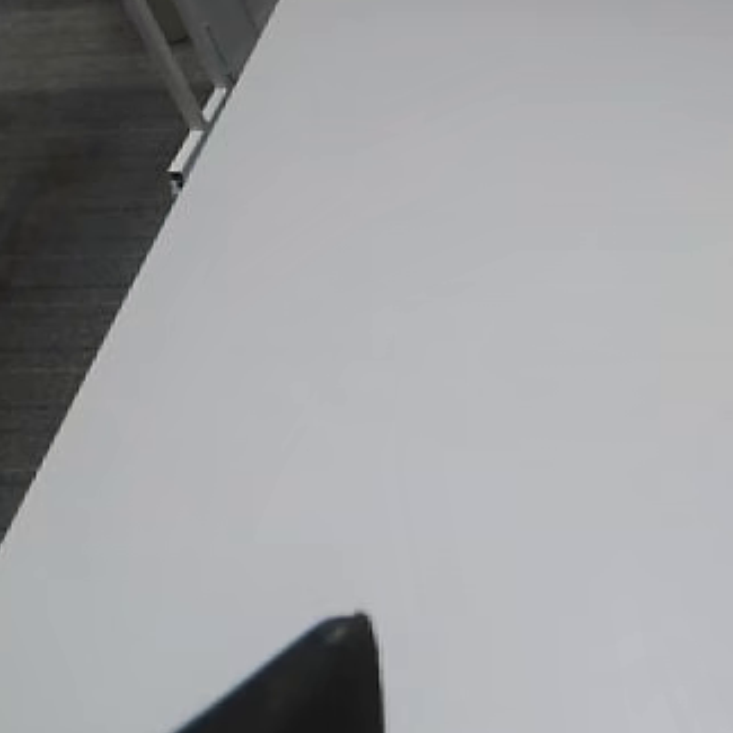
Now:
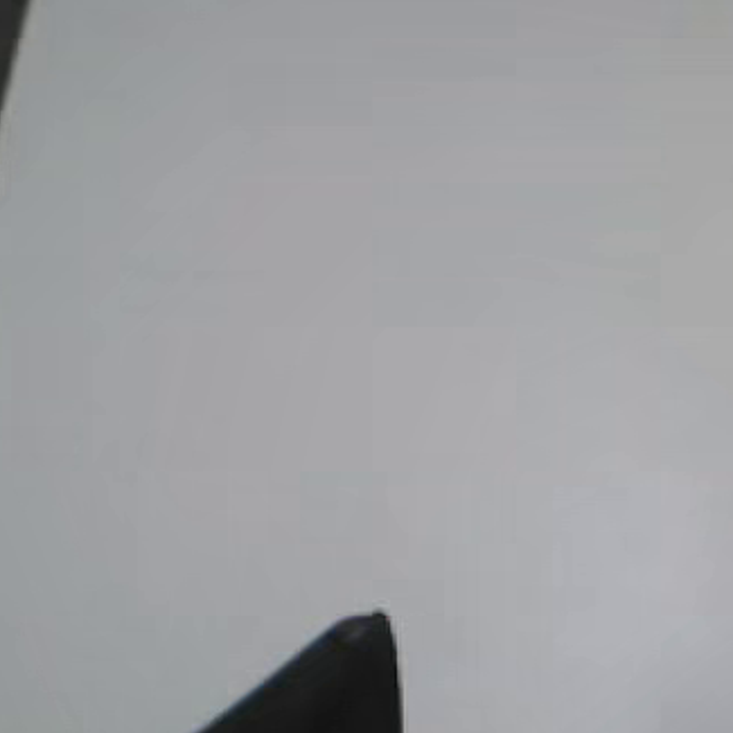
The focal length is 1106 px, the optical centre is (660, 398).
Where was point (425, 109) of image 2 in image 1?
[495, 231]
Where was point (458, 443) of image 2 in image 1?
[509, 466]
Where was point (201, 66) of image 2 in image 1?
[315, 208]
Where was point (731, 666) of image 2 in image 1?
out of view
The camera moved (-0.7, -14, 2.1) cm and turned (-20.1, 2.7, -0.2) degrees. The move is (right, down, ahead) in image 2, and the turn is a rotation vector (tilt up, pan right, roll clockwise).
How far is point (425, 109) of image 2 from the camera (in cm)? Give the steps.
In image 1: (495, 231)
Lens distortion: small
Without the rotation = (495, 231) rotated by (20.1, -2.7, 0.2) degrees = (417, -212)
Shift in y = -212 − 109 = -321 px
Pixels from centre = -212 − 398 = -610 px
Depth = (focal length × move down − pixels from centre × move ahead) ÷ shift = (1106 × (-14) − (-610) × 2.1) ÷ (-321) = (-15484 − (-1281)) ÷ (-321) = -14203 ÷ (-321) = 44.2 cm
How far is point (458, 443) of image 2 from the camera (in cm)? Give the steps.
In image 1: (509, 466)
Lens distortion: small
Without the rotation = (509, 466) rotated by (20.1, -2.7, 0.2) degrees = (448, 67)
Shift in y = 67 − 443 = -376 px
Pixels from centre = 67 − 398 = -331 px
Depth = (focal length × move down − pixels from centre × move ahead) ÷ shift = (1106 × (-14) − (-331) × 2.1) ÷ (-376) = (-15484 − (-695.1)) ÷ (-376) = -14788.9 ÷ (-376) = 39.3 cm
